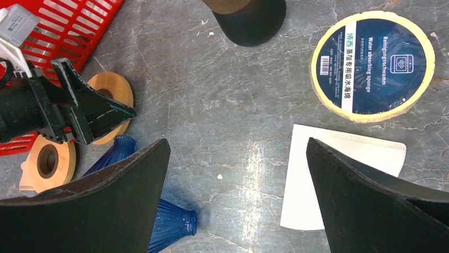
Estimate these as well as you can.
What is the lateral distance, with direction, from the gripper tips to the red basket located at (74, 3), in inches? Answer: 10.0 in to the left.
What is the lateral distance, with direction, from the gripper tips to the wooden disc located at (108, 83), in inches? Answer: 8.3 in to the left.
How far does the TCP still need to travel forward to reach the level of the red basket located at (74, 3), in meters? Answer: 0.299 m.
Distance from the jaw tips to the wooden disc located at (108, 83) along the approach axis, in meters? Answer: 0.214 m.
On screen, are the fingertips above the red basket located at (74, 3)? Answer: No.
